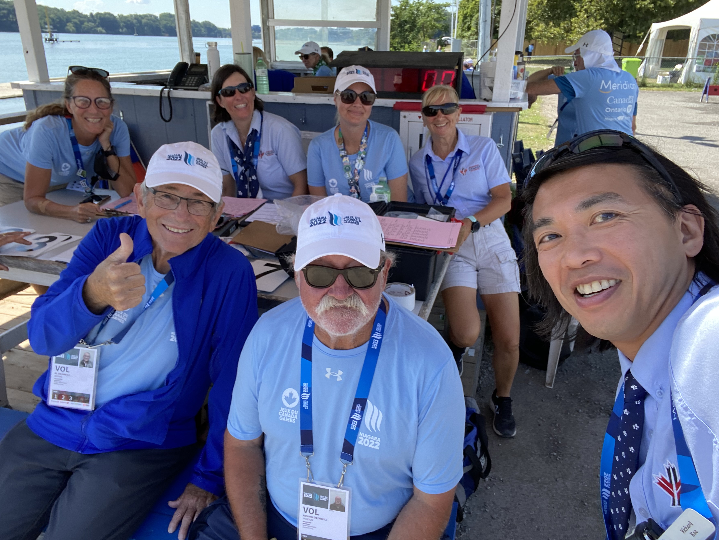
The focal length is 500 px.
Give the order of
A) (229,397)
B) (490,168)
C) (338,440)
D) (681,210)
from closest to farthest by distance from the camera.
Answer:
(681,210) → (338,440) → (229,397) → (490,168)

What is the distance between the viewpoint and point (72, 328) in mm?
1674

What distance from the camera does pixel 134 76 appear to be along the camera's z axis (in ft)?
21.9

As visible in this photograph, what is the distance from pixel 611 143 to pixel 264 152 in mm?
2788

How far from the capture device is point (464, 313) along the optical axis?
117 inches

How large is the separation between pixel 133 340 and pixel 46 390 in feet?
1.27

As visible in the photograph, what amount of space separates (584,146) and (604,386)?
274 cm

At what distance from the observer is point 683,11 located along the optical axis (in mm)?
29831

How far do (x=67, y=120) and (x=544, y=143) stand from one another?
9603mm

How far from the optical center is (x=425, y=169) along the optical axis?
333 centimetres

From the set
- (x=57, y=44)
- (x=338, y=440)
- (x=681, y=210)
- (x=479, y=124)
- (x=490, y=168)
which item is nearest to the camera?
(x=681, y=210)

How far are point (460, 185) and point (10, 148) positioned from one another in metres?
3.23

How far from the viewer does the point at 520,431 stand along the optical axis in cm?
300

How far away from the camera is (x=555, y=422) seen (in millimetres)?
3082

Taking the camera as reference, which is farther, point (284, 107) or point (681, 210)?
point (284, 107)

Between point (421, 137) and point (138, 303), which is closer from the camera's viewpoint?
point (138, 303)

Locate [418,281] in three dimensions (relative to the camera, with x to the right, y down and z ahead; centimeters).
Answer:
(26, 5, 222)

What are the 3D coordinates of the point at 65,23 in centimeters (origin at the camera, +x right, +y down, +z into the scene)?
(-1247, -1044, 2106)

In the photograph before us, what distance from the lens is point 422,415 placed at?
143 centimetres

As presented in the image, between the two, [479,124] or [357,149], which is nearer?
[357,149]

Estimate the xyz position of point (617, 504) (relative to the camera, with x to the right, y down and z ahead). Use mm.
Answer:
(575, 521, 1141)

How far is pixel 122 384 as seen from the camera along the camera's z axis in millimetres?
1817

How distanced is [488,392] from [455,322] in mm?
711
